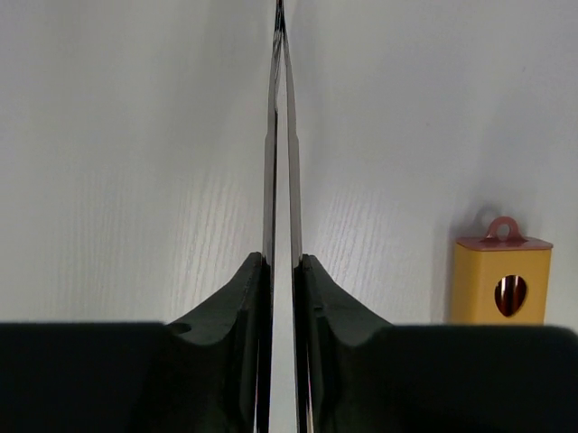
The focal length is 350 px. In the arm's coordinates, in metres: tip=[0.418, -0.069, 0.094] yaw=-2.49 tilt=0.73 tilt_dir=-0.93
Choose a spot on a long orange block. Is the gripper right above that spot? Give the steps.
Long orange block: at (502, 281)
Spot straight below the gripper: (285, 232)
Error right in the image ≈ 0.131 m
Error up in the image ≈ -0.024 m
Image right, in the arm's axes = (cos(yaw), sin(yaw)) = (cos(-2.49), sin(-2.49)) = (-0.795, -0.606)
Image up, in the arm's axes = (-sin(yaw), cos(yaw)) = (0.606, -0.795)
Move = error right × image right + error up × image up = 0.131 × (-0.795, -0.606) + (-0.024) × (0.606, -0.795) = (-0.119, -0.060) m
Target = tip + move = (0.418, -0.069) + (-0.119, -0.060) = (0.299, -0.129) m
Length of the move = √((-0.119)² + (-0.060)²) = 0.133 m
Lined up (within 0.02 m)? 0.133 ≥ 0.02, so no
